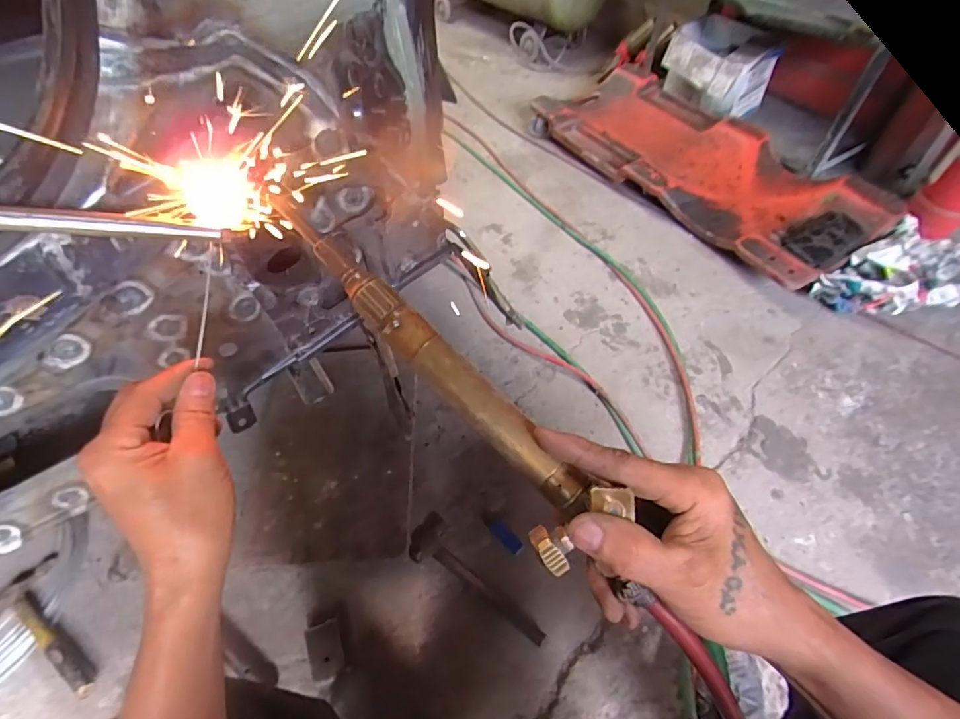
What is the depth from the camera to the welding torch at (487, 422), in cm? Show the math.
Edge pixels: (283, 200), (655, 600)
Physical size across the view ≈ 31.1 cm
Apparent size = √((655 − 283)² + (600 − 200)²) = 546 px
Focal length ≈ 490 px
Distance from the camera = focal length × physical size / apparent size = 490 × 31.1 / 546 = 27.9 cm
